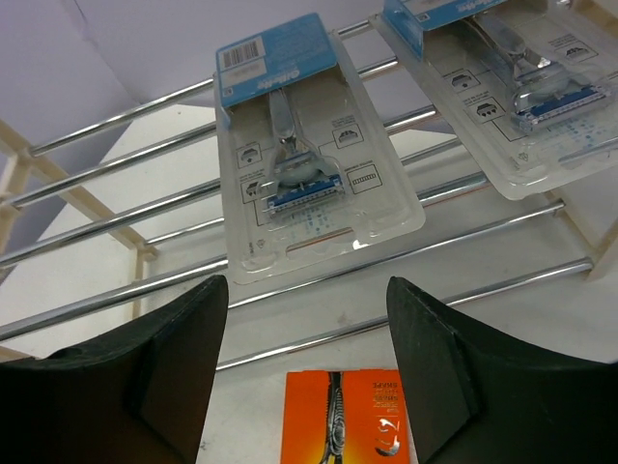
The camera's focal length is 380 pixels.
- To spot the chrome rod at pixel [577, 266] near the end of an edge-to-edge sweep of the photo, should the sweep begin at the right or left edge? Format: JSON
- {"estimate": "left"}
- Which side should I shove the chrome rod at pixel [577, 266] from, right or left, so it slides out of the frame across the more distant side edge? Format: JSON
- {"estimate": "right"}
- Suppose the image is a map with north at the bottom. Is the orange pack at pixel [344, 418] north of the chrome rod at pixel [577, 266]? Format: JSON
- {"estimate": "yes"}
